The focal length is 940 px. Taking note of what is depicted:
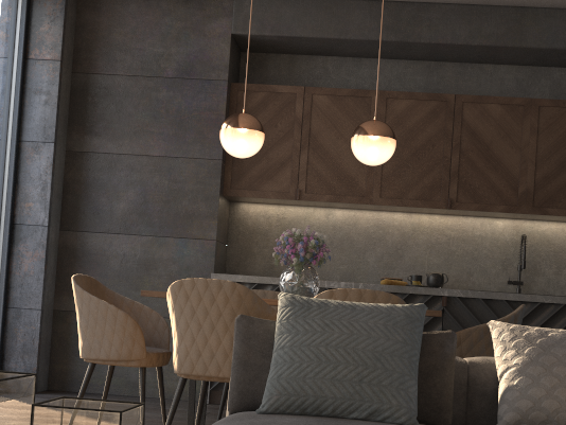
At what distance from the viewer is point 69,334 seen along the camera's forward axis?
700cm

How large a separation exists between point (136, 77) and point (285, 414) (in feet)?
15.2

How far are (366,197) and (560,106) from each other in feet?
5.19

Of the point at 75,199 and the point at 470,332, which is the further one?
the point at 75,199

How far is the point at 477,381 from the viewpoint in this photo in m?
3.28

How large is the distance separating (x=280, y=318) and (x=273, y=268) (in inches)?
164

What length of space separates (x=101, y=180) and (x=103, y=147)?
25cm

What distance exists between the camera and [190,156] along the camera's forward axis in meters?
7.06

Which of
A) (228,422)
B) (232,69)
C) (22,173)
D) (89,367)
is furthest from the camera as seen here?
(232,69)

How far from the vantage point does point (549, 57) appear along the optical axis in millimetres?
7108

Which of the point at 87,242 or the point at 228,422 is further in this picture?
the point at 87,242

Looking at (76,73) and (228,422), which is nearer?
(228,422)

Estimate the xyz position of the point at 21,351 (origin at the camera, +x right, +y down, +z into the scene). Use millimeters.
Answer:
(-1866, 994, 6686)

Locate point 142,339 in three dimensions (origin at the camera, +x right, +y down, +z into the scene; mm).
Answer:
(-709, 643, 4713)

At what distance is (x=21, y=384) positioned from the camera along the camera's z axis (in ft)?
5.06

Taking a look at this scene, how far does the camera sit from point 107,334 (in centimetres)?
473

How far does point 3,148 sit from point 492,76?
12.2 ft

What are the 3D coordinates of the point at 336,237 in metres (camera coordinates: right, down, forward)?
(0.42, 0.20, 7.37)

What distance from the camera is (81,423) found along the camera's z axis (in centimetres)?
149

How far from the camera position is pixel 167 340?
512 cm

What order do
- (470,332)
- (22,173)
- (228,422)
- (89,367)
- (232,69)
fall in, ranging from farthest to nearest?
(232,69), (22,173), (89,367), (470,332), (228,422)

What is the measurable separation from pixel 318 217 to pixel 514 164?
1.56 meters

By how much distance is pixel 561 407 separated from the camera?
3.00 m
